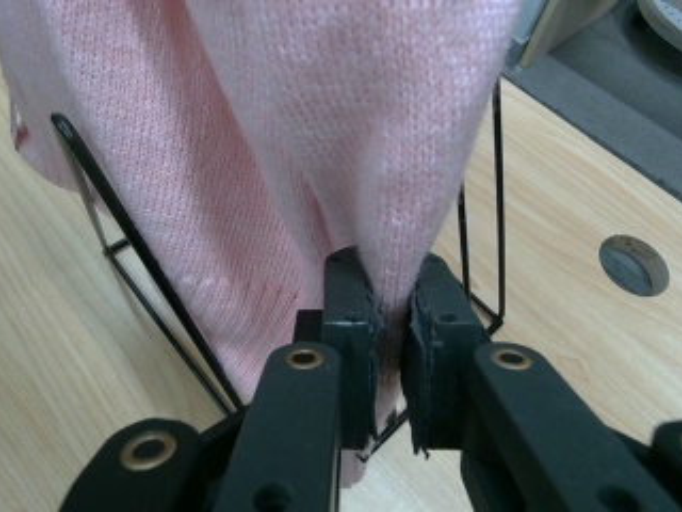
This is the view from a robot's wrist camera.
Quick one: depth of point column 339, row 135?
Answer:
82 millimetres
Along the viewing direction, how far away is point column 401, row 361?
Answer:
96 millimetres
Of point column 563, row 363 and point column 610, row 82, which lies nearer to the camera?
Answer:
Point column 563, row 363
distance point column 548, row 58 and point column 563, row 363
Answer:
1437 millimetres
